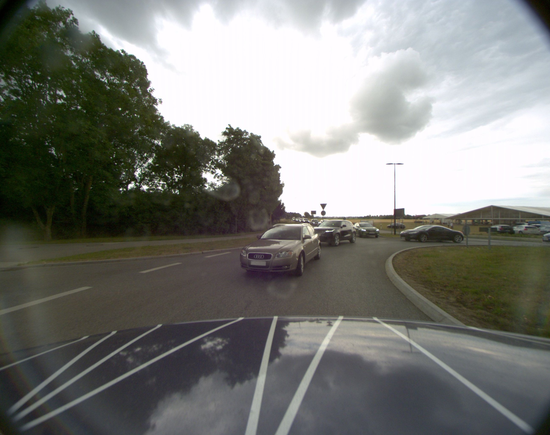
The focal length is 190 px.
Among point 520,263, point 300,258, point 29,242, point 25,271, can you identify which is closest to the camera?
point 300,258

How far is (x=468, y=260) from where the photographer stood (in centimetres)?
724

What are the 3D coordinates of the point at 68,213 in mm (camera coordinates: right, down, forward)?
(-16905, -532, 15692)

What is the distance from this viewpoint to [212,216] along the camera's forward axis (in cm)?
1909

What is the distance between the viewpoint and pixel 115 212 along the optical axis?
55.2ft

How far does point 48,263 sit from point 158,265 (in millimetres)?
4521

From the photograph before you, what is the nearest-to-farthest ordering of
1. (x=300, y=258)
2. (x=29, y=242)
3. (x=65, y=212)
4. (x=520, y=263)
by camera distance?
(x=300, y=258)
(x=520, y=263)
(x=29, y=242)
(x=65, y=212)

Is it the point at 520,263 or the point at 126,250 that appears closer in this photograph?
the point at 520,263

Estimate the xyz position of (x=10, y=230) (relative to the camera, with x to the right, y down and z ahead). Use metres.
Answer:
(-19.94, 0.79, 14.48)

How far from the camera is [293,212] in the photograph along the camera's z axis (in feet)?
114

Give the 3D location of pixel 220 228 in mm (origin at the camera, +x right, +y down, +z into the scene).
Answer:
(-5685, 921, 19644)

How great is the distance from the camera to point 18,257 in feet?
29.8

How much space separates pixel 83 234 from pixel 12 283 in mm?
13873

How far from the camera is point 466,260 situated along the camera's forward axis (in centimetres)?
719

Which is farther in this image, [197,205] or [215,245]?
[197,205]

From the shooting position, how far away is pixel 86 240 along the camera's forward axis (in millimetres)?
14523

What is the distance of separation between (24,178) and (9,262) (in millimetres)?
6589

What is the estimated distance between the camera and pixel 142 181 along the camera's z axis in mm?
26577

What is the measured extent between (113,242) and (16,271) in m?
7.31

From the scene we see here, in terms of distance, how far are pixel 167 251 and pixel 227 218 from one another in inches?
385

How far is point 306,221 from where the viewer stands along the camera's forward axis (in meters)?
58.6

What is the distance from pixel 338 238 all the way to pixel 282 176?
82.5 feet

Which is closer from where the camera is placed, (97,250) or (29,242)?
(97,250)
